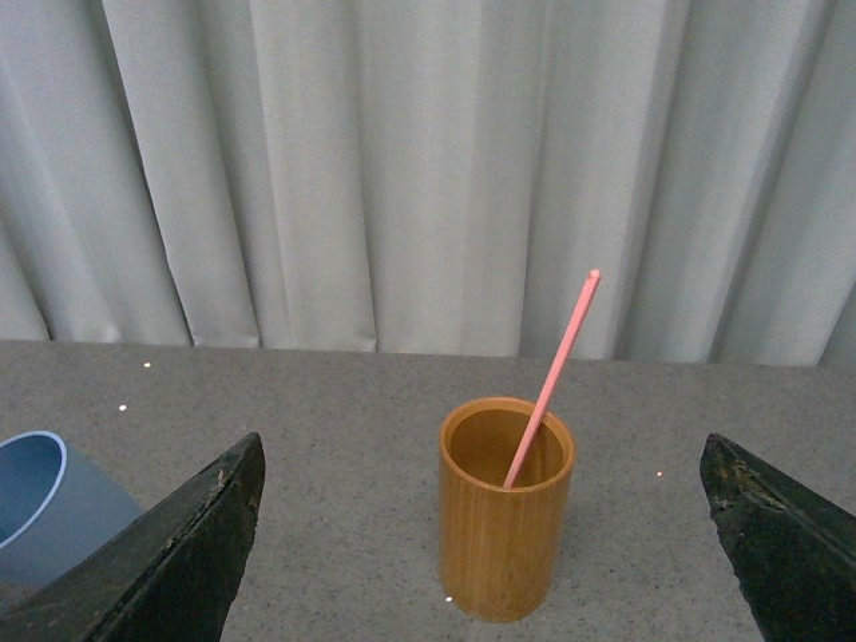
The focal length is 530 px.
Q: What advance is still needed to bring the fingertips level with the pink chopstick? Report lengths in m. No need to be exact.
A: 0.21
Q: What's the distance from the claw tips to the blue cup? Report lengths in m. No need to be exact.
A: 0.27
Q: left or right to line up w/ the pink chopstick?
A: right
